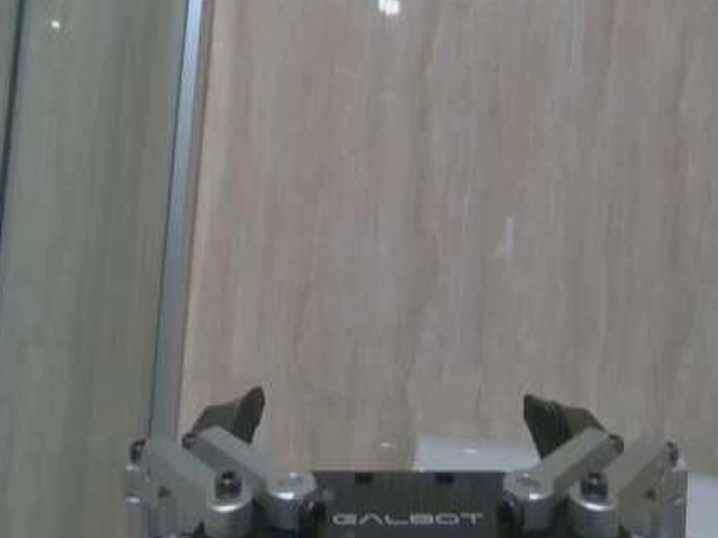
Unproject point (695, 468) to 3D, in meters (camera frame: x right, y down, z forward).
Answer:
(0.490, 0.218, 0.779)

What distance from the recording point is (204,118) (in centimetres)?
81.3

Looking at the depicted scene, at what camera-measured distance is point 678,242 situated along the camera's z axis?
768 millimetres

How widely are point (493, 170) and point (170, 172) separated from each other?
1.535 ft

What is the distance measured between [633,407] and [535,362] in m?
0.147

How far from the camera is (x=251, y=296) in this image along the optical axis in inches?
31.72

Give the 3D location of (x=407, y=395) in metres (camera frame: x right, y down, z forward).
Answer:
(0.071, 0.137, 0.787)

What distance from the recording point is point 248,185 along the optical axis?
80.8 cm

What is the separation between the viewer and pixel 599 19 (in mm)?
778

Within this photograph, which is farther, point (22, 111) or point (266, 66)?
point (266, 66)

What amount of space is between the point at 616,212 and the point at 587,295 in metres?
0.100

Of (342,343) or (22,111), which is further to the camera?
(342,343)

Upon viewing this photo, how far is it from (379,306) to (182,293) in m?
0.282

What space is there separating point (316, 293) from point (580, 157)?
41.4 cm

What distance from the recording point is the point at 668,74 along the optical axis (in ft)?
2.530

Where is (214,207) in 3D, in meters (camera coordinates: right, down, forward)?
(-0.214, -0.069, 0.812)

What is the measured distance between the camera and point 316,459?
79.5cm

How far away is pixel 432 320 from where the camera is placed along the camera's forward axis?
2.581ft

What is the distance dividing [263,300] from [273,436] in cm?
14.9

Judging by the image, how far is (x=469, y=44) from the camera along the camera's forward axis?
789 mm
